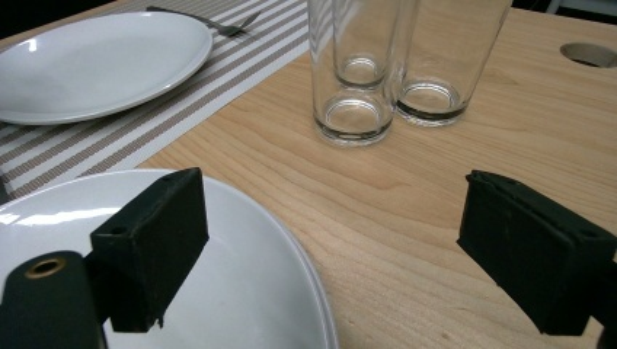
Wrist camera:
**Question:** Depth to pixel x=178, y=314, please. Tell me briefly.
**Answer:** 14.1 centimetres from the camera.

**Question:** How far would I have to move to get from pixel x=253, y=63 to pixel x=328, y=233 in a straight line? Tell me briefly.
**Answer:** Roughly 20.1 centimetres.

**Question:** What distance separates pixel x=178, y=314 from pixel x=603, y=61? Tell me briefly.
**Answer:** About 39.2 centimetres.

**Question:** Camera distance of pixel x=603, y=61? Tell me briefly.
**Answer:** I'd say 28.4 centimetres.

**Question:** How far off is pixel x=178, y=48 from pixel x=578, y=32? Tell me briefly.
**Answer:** I'd say 41.1 centimetres.

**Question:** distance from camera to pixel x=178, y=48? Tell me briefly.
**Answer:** Its depth is about 31.5 centimetres.

